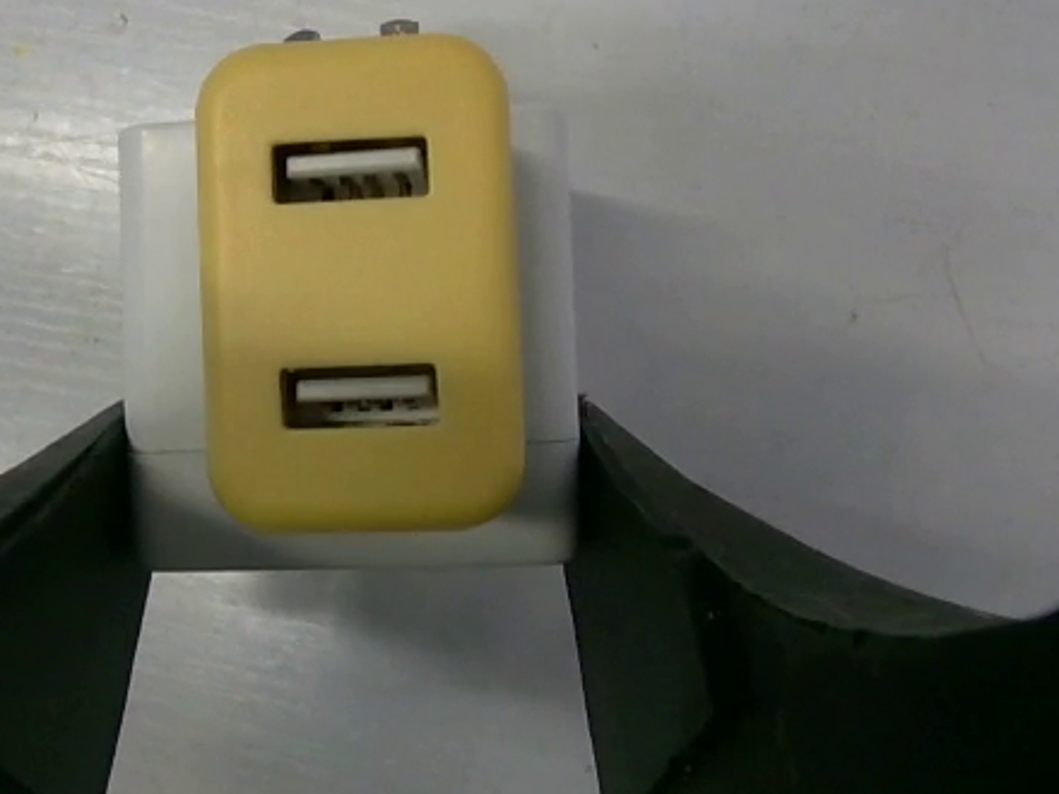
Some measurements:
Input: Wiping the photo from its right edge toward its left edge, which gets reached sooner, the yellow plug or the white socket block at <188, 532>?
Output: the yellow plug
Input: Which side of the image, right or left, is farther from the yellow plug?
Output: right
